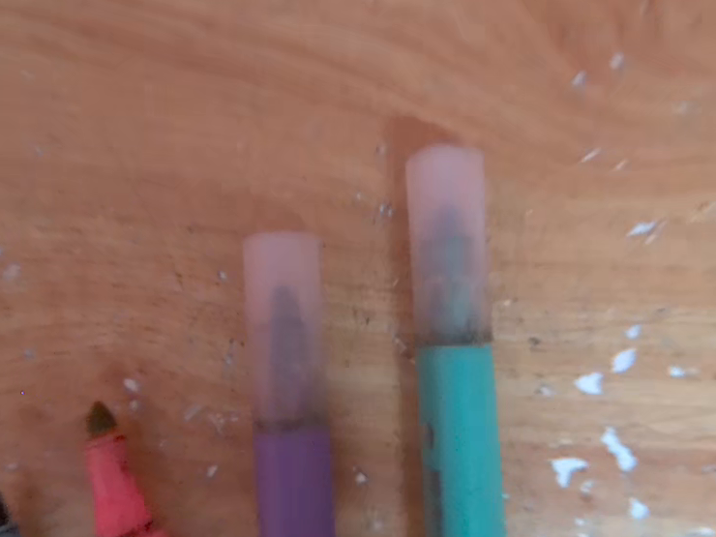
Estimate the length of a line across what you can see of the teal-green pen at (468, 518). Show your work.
Actual size ~ 1.5 cm
Opposite edges: (426, 521), (504, 517)
Size in the image = sqrt((504 - 426)**2 + (521 - 517)**2) = 78 px
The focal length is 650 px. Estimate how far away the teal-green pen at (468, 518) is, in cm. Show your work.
Depth = focal length * actual size / size in the image = 650 * 1.5 / 78 = 12.5 cm
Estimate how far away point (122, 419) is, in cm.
13.7
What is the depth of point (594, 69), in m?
0.140
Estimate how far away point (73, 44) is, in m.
0.143
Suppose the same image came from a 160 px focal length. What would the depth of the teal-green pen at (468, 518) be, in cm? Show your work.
Depth = focal length * actual size / size in the image = 160 * 1.5 / 78 = 3.1 cm
